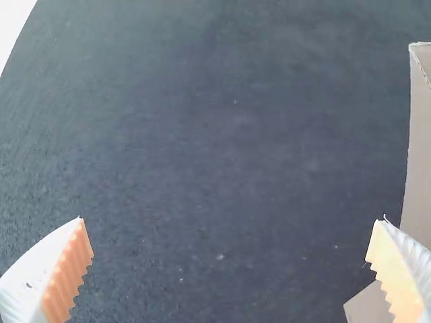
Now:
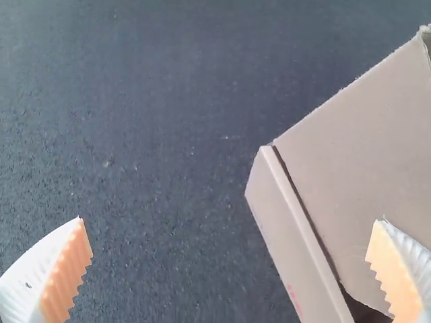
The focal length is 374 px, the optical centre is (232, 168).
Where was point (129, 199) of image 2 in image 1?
[240, 294]
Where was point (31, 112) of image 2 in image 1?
[142, 187]
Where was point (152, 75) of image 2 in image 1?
[272, 176]
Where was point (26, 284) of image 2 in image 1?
on the gripper
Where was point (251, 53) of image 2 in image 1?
[363, 167]
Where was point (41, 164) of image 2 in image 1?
[150, 244]
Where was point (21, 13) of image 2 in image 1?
[129, 74]
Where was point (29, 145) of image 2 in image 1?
[138, 222]
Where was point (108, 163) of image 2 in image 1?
[223, 256]
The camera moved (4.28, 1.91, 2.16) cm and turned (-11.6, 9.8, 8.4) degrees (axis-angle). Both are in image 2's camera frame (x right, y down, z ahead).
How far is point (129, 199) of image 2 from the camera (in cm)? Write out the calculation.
In image 1: (240, 294)
Lens distortion: too large to triangulate
Depth ≈ 25.9 cm
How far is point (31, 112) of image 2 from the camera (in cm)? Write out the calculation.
In image 1: (142, 187)
Lens distortion: too large to triangulate
Depth ≈ 27.7 cm
